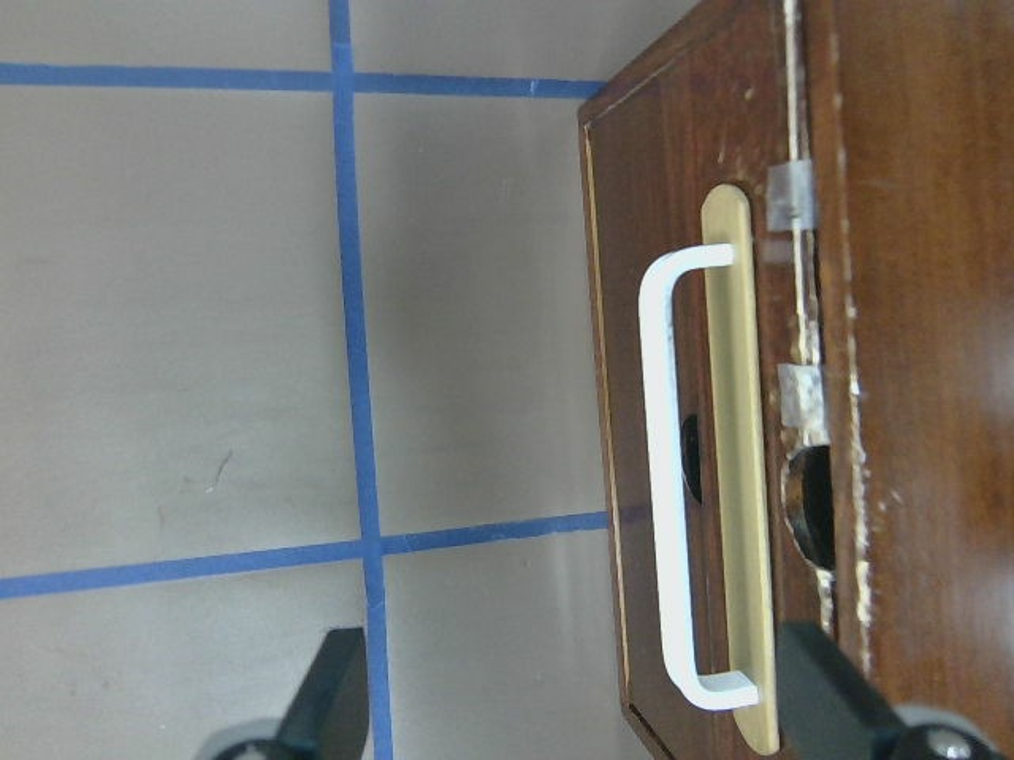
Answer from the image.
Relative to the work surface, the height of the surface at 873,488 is 21.4 centimeters.
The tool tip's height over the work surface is 23.0 centimeters.
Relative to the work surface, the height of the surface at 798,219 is 19.4 centimeters.
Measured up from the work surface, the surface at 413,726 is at 0.0 centimeters.
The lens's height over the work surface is 37.7 centimeters.
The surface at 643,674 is 3.9 centimeters above the work surface.
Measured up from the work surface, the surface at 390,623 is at 0.0 centimeters.
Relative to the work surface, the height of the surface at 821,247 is 20.5 centimeters.
